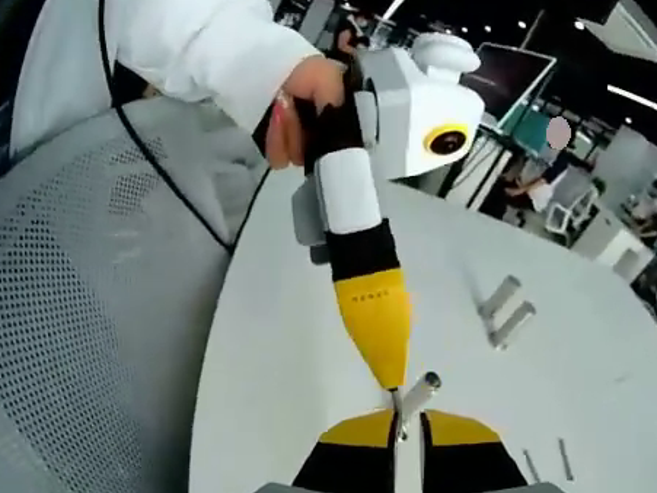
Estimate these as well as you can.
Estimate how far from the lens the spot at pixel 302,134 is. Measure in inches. It's 6.7 in away.
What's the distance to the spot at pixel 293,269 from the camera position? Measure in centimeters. 32.3 cm from the camera.
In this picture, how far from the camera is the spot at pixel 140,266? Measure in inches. 8.5 in, roughly.
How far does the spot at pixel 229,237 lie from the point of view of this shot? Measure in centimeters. 32.8 cm, roughly.
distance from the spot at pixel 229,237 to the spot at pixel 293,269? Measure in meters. About 0.080 m.
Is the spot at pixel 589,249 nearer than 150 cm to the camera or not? no
